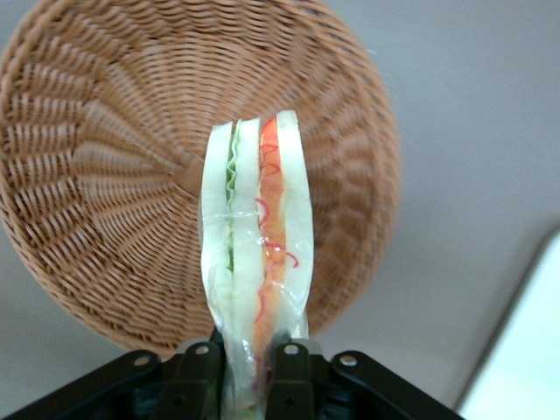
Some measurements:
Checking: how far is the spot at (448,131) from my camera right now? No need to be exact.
27 cm
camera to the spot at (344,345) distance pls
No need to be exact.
33 cm
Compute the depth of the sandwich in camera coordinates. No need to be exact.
13 cm
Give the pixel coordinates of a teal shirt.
teal shirt not found
